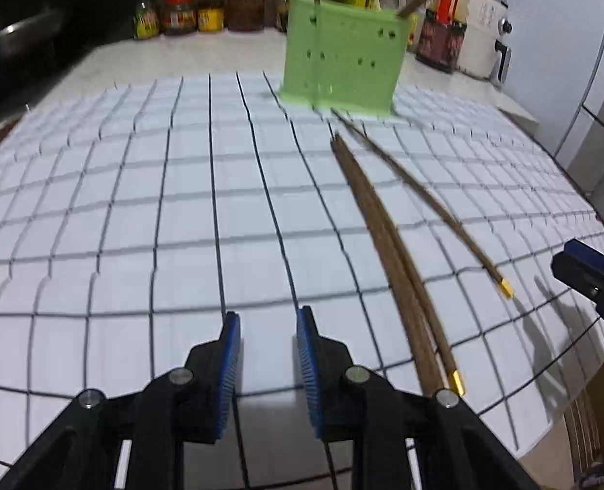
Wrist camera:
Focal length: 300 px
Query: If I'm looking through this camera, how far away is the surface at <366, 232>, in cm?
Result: 20.7 cm from the camera.
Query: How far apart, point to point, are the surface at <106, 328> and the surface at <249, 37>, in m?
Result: About 0.685 m, straight-line.
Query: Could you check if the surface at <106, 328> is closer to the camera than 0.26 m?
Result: yes
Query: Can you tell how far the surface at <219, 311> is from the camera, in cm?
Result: It's 15.3 cm away.
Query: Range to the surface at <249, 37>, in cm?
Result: 56.6 cm.
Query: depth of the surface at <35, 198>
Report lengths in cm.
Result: Close to 18.0 cm.
